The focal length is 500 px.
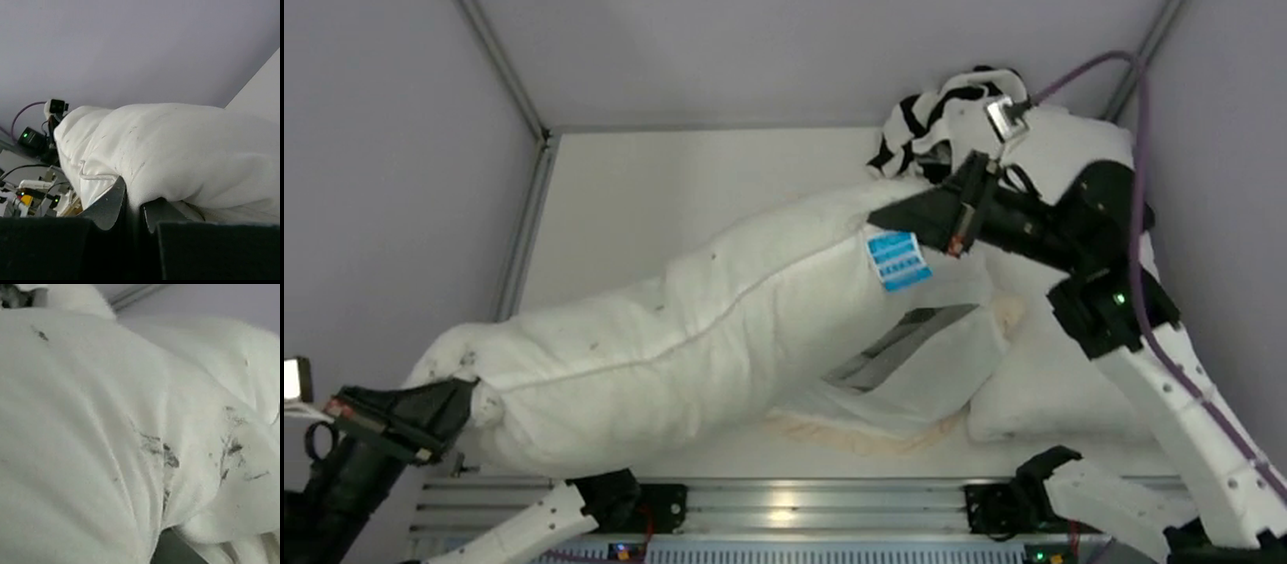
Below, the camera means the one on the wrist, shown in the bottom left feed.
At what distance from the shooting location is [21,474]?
3.08 inches

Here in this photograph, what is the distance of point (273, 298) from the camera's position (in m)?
1.15

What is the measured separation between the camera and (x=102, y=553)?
0.251ft

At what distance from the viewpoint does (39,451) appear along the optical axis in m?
0.08

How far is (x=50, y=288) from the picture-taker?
0.92m

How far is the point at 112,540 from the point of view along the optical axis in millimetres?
79

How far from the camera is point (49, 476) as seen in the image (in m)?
0.08

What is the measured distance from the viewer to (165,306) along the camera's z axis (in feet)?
4.11

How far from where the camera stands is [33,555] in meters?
0.07
